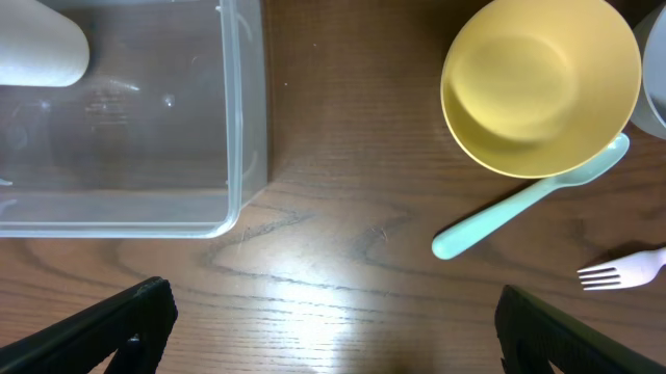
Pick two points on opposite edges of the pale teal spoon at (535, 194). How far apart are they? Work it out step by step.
Physical span ≈ 16.4 cm
Edges: (433, 251), (630, 142)
Apparent span = √((630 − 433)² + (251 − 142)²) = 225 px
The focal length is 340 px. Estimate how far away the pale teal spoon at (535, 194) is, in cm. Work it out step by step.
Distance = focal length × physical span ÷ apparent span = 340 × 16.4 ÷ 225 = 24.8 cm
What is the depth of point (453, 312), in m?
0.285
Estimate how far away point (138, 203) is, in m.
0.305
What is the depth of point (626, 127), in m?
0.250
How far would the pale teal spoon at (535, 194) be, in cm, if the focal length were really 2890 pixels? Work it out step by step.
Distance = focal length × physical span ÷ apparent span = 2890 × 16.4 ÷ 225 = 210.6 cm
